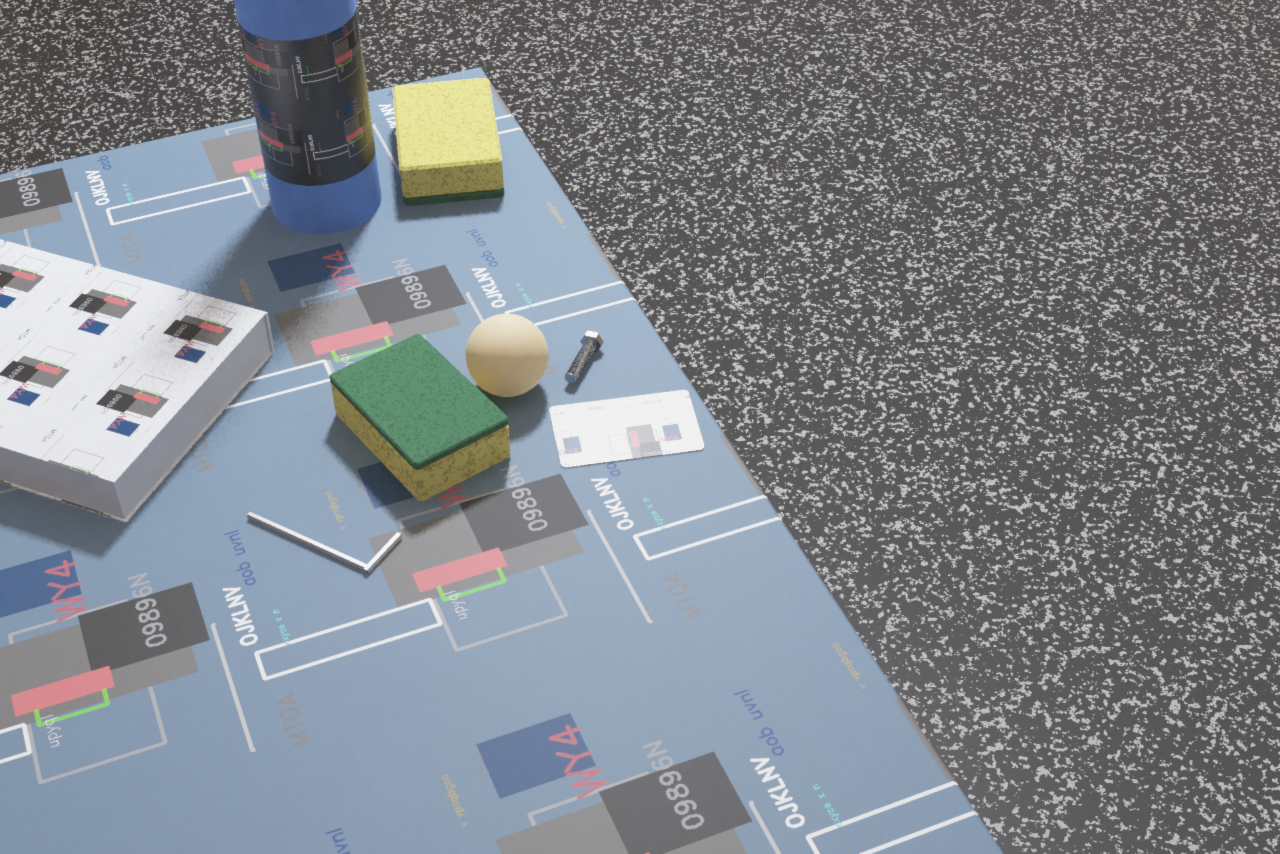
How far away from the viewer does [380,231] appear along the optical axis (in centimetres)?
121.9

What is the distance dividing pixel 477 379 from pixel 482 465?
0.06 meters

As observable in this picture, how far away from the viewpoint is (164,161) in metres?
1.28

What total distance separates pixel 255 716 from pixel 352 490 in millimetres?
167

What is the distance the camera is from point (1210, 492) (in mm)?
1930

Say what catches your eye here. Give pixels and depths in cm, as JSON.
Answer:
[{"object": "hex key", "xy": [325, 548], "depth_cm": 99.6}, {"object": "card", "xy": [625, 428], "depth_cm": 107.0}]

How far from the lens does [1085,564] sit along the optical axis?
6.084 ft

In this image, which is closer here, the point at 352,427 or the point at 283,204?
the point at 352,427

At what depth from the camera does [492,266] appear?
1189 mm

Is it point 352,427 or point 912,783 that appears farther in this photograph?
point 352,427

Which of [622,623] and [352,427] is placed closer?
[622,623]

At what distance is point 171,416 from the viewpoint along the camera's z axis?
1034mm

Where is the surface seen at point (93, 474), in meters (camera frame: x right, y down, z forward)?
(-0.306, 0.027, 0.999)

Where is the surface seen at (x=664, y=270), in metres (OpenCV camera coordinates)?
(0.031, -0.195, 2.226)

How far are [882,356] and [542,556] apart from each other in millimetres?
1167

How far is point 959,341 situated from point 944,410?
12.6 cm

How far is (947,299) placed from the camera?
7.145ft

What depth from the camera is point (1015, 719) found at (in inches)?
67.24
